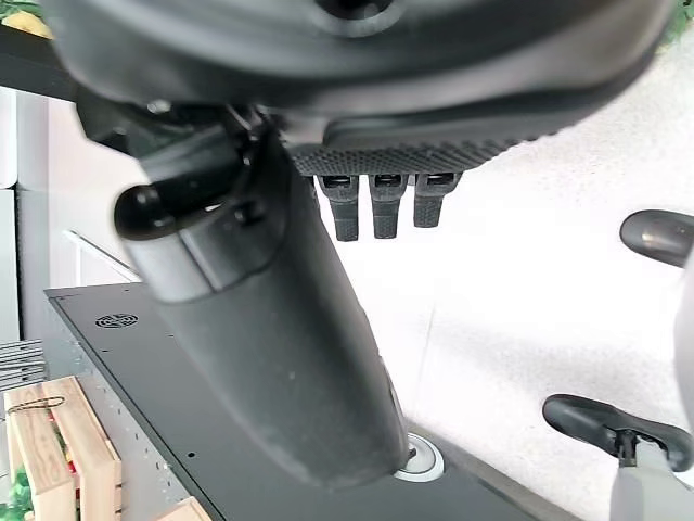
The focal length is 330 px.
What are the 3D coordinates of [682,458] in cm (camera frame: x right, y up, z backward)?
(46.1, -25.9, -44.4)

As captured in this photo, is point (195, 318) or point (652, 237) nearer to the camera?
point (195, 318)

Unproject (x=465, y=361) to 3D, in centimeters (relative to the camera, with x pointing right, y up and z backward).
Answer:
(22.6, -17.4, -63.0)

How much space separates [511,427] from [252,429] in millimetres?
650

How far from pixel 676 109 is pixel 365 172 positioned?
0.579 m

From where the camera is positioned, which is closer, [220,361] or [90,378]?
[220,361]

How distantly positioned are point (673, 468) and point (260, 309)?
0.666 meters

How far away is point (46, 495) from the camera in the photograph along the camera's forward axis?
0.577m

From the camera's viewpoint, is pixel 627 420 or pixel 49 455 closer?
pixel 627 420

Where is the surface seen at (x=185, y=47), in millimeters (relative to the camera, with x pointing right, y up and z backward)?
(-21, 30, -44)

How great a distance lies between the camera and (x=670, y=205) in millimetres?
443

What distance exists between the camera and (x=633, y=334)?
1.567ft

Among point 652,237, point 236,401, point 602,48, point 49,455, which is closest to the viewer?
point 602,48

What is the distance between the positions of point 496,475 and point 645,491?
0.973 feet

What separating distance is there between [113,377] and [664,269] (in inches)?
40.72

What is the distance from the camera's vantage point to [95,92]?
5.0cm

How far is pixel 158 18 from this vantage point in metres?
0.041

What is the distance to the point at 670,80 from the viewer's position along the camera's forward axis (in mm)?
430

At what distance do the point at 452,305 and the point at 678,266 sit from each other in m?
0.318

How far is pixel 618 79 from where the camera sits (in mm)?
52

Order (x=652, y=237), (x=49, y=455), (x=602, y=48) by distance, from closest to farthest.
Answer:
(x=602, y=48) → (x=652, y=237) → (x=49, y=455)

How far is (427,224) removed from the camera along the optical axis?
0.166 m

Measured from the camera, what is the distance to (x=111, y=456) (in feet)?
2.207
